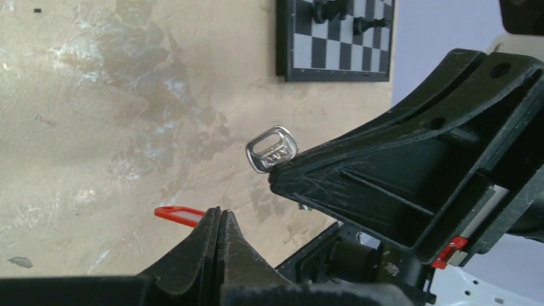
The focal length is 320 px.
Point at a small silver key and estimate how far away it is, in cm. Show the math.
Position in the image: (272, 150)
Opposite edges: (250, 162), (291, 137)
Apparent size = √((291 − 250)² + (162 − 137)²) = 48 px
Physical size ≈ 2.4 cm
Depth = focal length × physical size ÷ apparent size = 320 × 2.4 ÷ 48 = 16.0 cm
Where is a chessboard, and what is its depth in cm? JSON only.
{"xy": [336, 68], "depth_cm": 41.9}
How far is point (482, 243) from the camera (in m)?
0.15
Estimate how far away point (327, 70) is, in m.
0.40
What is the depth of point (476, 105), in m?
0.13
